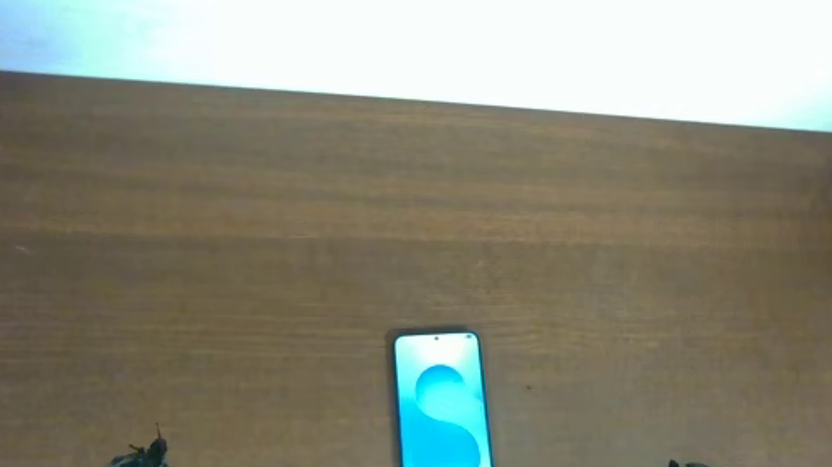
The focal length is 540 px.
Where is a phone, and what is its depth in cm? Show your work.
Pixel: (443, 406)
Edges: (400, 434), (487, 428)
Size in the image = √((487 - 400)² + (434 - 428)²) = 87 px
True size ≈ 7.3 cm
Depth = focal length · true size / size in the image = 540 · 7.3 / 87 = 45.3 cm
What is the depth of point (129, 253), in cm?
44.2
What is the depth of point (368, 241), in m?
0.484
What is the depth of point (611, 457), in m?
0.471
